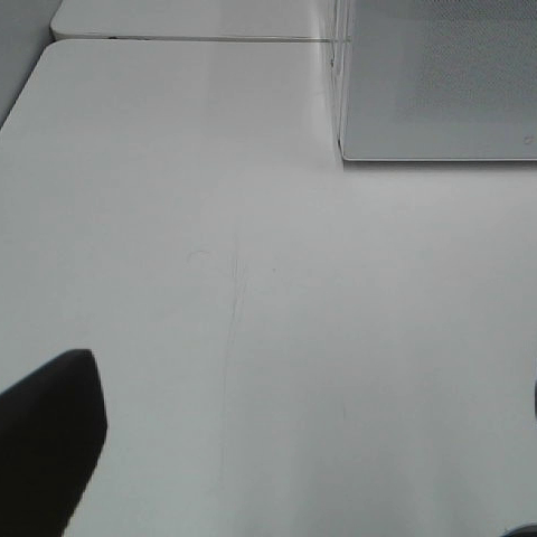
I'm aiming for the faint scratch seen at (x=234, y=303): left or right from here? I'd say left.
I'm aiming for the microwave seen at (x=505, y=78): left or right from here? I'd say right.
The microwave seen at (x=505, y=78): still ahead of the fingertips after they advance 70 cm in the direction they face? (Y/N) N
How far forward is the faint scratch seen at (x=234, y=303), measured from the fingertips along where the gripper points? Something like 28.9 cm.
